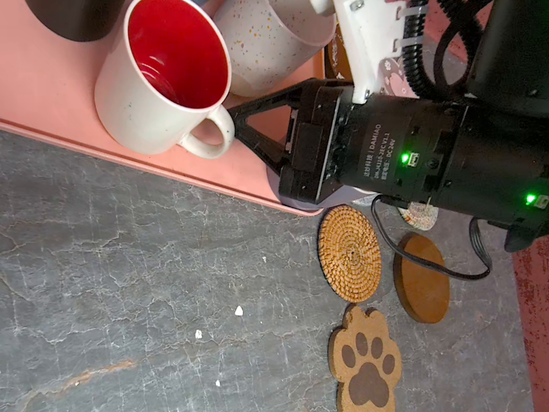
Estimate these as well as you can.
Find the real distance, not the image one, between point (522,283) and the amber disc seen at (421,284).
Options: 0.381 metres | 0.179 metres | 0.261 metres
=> 0.381 metres
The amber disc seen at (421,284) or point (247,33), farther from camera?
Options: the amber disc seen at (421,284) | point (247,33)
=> the amber disc seen at (421,284)
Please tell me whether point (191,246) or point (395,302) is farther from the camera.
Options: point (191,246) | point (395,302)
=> point (395,302)
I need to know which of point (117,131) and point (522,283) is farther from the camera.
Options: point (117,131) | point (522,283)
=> point (522,283)
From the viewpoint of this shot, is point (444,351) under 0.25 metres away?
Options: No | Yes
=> No
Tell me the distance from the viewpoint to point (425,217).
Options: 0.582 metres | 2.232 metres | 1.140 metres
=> 0.582 metres
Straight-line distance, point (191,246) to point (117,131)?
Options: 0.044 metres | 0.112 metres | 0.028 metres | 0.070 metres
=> 0.112 metres
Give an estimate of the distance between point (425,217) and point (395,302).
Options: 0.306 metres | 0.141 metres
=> 0.141 metres
